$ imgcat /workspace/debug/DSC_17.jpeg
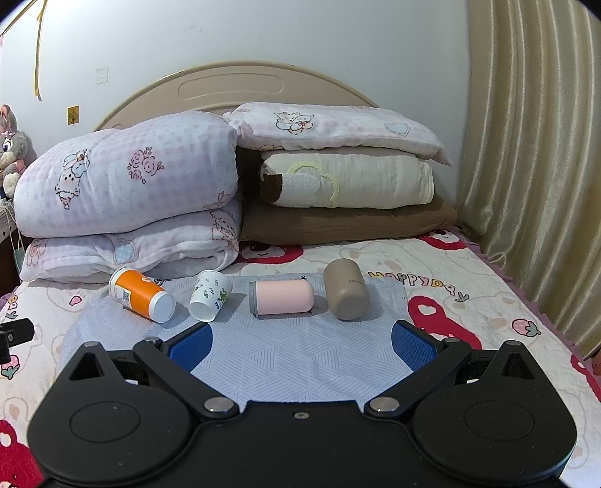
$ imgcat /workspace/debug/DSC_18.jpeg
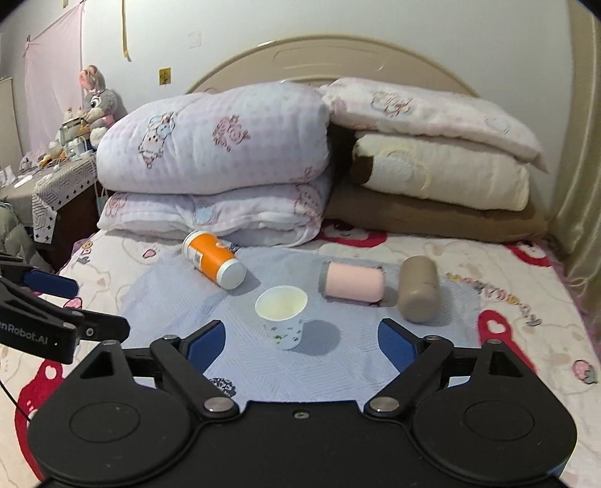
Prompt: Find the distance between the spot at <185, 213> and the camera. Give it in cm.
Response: 64.7

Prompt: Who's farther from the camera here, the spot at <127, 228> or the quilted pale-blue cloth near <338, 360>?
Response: spot at <127, 228>

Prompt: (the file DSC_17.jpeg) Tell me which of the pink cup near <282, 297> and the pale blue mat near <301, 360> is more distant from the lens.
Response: pink cup

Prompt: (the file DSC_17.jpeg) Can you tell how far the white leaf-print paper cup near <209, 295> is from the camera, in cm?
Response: 46.8

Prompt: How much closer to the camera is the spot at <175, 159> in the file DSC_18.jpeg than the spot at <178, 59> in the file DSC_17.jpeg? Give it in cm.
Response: 25.3

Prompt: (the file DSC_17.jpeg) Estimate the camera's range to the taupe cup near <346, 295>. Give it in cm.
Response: 46.3

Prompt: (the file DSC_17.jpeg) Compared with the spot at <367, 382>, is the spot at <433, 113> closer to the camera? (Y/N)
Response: N

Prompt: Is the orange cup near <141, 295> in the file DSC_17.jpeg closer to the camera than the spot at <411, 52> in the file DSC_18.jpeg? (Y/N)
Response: Y

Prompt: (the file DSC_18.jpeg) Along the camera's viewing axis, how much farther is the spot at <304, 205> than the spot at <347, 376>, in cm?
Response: 23.4

